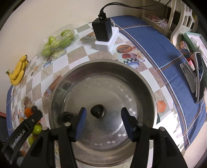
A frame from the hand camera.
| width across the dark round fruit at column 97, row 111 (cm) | 2.8 |
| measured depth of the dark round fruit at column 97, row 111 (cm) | 14.5 |
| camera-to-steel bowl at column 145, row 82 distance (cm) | 14.1 |
